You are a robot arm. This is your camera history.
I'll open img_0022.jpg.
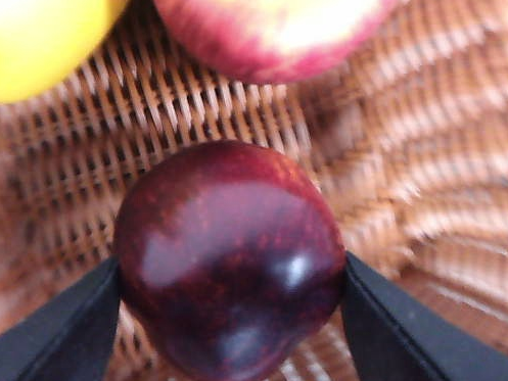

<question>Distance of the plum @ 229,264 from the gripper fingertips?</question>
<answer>22 mm</answer>
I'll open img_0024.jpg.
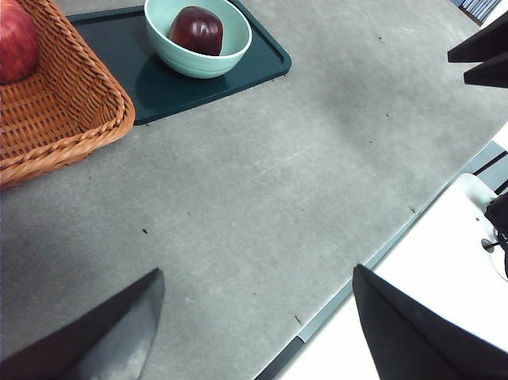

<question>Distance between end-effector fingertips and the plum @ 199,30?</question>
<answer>346 mm</answer>
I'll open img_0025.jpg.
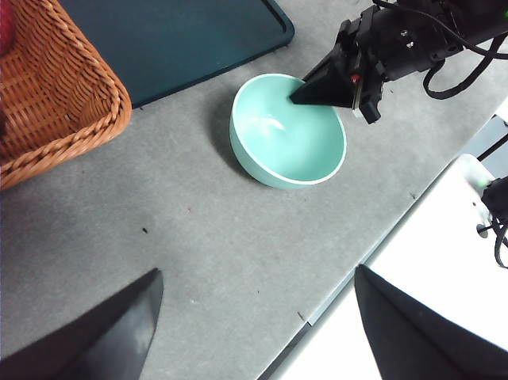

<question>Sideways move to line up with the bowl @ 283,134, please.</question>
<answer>25 mm to the right</answer>
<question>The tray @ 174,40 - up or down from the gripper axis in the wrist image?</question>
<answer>up</answer>
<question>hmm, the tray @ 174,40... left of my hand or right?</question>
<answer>left</answer>
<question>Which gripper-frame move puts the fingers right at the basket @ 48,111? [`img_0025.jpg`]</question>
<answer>179 mm to the left; 27 mm up; 203 mm forward</answer>
